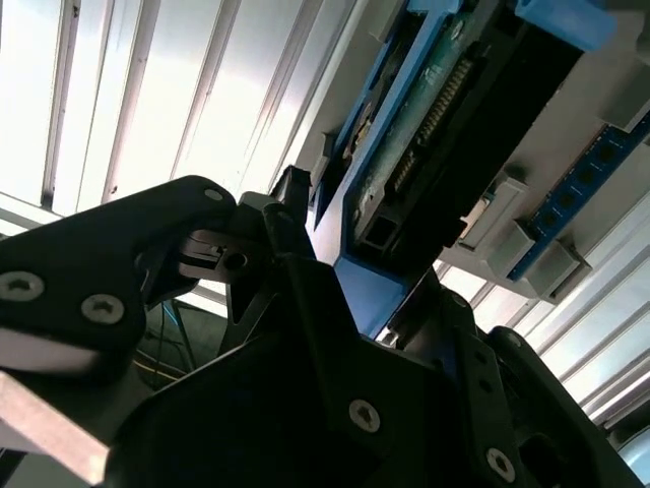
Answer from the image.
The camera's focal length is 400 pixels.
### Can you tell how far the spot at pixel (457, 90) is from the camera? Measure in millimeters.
I'd estimate 92 millimeters.

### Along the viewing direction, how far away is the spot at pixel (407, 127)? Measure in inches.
It's roughly 4 inches from the lens.

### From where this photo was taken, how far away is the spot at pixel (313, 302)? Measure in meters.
Its depth is about 0.08 meters.

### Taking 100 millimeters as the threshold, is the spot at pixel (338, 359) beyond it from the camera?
No.

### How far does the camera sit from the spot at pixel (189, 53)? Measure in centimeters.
23 centimeters from the camera.

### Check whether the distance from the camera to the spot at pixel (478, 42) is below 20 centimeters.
Yes.

